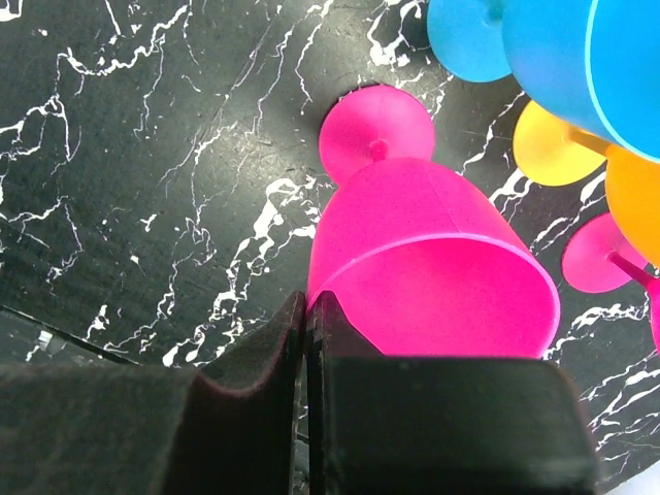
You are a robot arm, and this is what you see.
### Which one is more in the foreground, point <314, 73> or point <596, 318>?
Point <314, 73>

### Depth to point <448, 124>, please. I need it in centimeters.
26.7 centimeters

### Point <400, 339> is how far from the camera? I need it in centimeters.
17.1 centimeters

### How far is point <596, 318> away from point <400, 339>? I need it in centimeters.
27.5 centimeters

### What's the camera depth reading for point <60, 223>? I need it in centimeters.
28.5 centimeters

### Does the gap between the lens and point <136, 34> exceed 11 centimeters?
Yes

